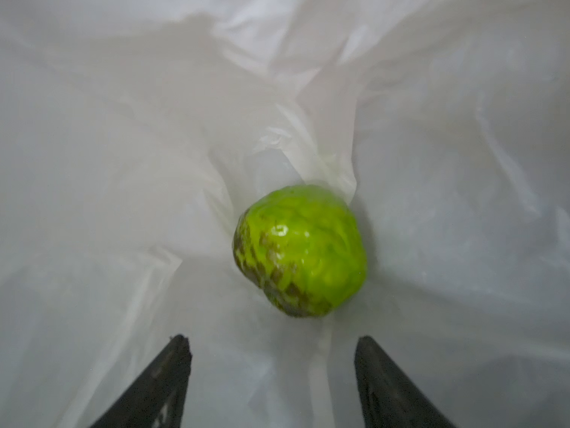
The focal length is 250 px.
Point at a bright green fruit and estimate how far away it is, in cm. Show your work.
Pixel: (307, 282)
Opposite edges: (256, 284), (351, 213)
Size in the image = √((351 − 256)² + (284 − 213)²) = 119 px
Real size ≈ 7.2 cm
Depth = focal length × real size ÷ size in the image = 250 × 7.2 ÷ 119 = 15.1 cm
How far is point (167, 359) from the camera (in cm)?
7.7
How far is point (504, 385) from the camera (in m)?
0.12
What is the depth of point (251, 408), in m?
0.16
